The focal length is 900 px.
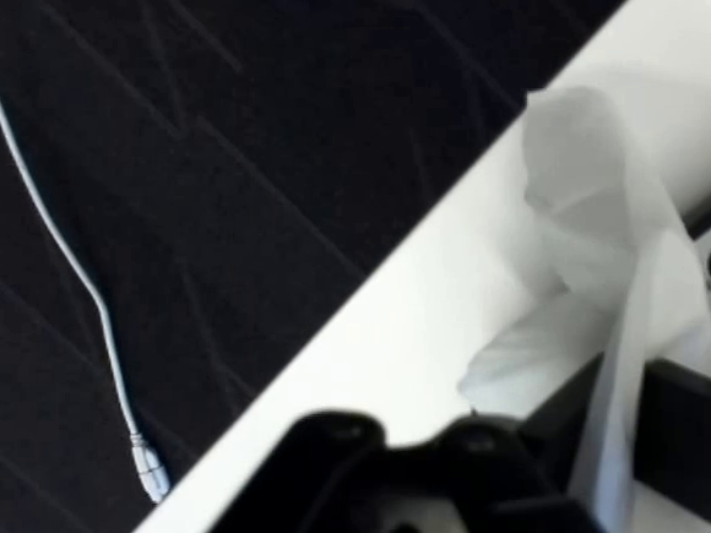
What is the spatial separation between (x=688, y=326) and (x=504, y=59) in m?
0.819

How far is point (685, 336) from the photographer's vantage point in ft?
0.488

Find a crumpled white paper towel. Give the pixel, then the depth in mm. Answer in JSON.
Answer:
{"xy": [633, 264], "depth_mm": 153}

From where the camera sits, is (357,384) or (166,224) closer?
(357,384)

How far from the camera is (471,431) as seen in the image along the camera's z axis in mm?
126

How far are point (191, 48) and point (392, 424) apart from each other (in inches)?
34.04

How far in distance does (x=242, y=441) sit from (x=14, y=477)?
3.836ft

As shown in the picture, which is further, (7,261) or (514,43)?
(7,261)

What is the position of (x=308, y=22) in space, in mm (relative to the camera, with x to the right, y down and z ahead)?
(-48, -257, 970)

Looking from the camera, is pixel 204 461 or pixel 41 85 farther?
pixel 41 85

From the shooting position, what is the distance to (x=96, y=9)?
1026 millimetres

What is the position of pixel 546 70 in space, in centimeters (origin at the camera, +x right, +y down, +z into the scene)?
(19.8, -20.3, 92.3)

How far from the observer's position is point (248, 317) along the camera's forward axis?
1.110m

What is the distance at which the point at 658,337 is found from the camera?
14.6 cm

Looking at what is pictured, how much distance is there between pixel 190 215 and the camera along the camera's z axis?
1082 millimetres

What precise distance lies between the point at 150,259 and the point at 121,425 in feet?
0.795

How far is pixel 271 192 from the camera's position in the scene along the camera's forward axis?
1.046 metres

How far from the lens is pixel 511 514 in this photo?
0.097 m
